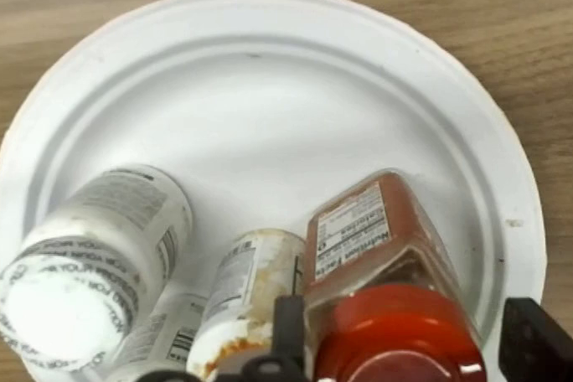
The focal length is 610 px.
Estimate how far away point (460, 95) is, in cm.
20.8
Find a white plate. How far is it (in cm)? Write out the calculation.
Location: (259, 88)
Opposite edges: (25, 102), (543, 230)
Size in pixels = sqrt((543 - 25)**2 + (230 - 102)**2) = 534 px
Physical size ~ 19.3 cm
Depth = focal length * physical size / size in pixels = 610 * 19.3 / 534 = 22.0 cm
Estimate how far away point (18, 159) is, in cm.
22.7
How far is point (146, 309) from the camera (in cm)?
19.8
